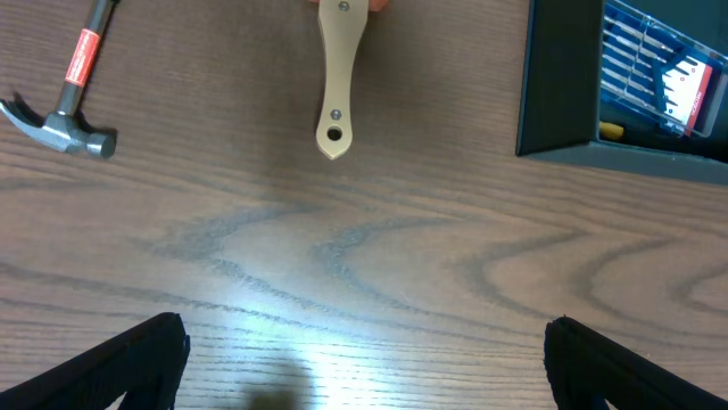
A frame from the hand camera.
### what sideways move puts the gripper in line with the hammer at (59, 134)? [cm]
Left by 19 centimeters

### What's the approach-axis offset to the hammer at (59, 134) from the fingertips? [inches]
About 6 inches

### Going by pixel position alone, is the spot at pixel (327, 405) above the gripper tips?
No

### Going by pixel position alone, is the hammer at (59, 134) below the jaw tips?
No

